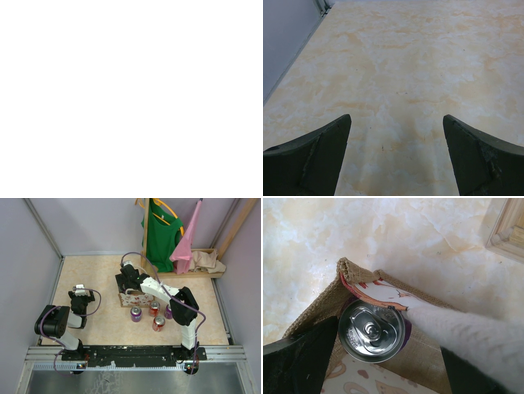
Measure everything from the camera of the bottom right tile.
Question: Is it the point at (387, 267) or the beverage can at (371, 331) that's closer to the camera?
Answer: beverage can at (371, 331)

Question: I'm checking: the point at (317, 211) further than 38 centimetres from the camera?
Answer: Nope.

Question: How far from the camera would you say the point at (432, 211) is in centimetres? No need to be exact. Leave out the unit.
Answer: 23

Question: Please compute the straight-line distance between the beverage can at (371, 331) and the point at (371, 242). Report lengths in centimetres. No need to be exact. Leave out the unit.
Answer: 15

